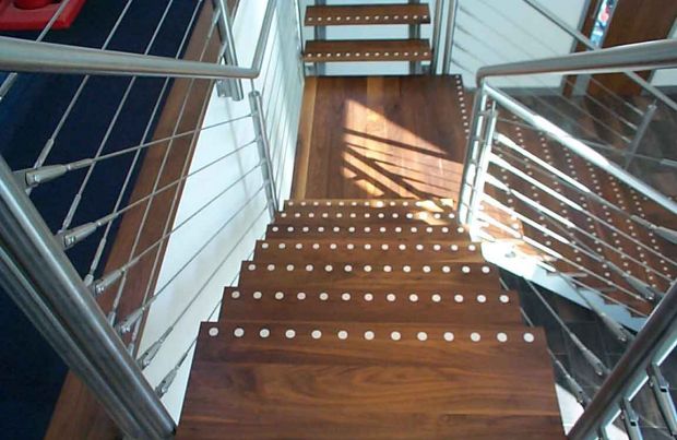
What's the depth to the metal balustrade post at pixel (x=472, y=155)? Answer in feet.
12.0 feet
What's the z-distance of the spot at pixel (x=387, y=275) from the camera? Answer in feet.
10.2 feet
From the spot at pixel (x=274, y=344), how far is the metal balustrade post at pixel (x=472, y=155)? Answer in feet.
5.6 feet
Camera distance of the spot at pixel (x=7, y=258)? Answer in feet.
5.5 feet
